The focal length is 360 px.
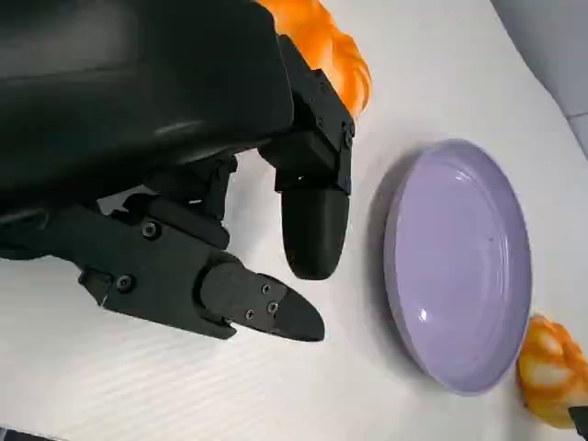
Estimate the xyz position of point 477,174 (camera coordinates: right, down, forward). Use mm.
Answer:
(167, -45, 337)

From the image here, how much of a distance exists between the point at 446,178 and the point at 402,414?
7.68 inches

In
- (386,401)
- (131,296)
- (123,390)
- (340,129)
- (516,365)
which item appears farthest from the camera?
(516,365)

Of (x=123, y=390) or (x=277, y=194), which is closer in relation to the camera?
(x=123, y=390)

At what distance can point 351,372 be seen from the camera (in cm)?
23.9

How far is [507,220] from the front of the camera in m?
0.348

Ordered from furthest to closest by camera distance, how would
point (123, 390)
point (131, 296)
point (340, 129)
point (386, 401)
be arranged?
point (386, 401) → point (123, 390) → point (340, 129) → point (131, 296)

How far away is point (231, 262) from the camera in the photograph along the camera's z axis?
0.319 feet

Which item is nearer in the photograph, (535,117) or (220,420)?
(220,420)

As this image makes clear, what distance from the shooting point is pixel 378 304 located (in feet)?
0.851

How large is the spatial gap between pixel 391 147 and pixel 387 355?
157mm

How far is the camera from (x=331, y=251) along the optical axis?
0.446 ft

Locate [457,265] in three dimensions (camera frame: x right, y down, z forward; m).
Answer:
(0.137, 0.038, 0.313)

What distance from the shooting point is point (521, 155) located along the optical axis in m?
0.414

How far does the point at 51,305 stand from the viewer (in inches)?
5.93

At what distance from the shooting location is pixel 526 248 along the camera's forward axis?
34.1 centimetres

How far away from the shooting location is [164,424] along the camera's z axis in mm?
171

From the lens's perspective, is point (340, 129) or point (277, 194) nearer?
point (340, 129)

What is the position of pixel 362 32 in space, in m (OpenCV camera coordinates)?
(0.049, -0.147, 0.279)

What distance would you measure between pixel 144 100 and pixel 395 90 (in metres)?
0.269

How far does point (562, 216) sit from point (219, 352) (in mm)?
480

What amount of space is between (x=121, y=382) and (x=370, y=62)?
0.268 meters

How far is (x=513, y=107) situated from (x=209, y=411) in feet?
1.442
